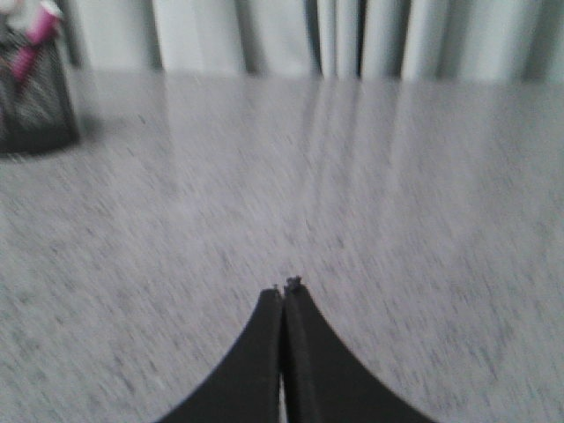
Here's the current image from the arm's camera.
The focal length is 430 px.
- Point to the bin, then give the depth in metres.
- [35, 106], 0.359 metres
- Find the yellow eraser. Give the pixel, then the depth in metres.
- I don't see a yellow eraser.
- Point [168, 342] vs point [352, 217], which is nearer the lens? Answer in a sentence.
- Looking at point [168, 342] and point [352, 217], what sits nearer the lens is point [168, 342].
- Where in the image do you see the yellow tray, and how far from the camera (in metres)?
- I can't tell, because I don't see any yellow tray.
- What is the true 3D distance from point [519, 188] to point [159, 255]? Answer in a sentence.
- The straight-line distance between point [519, 188] and point [159, 255] is 0.257 metres.
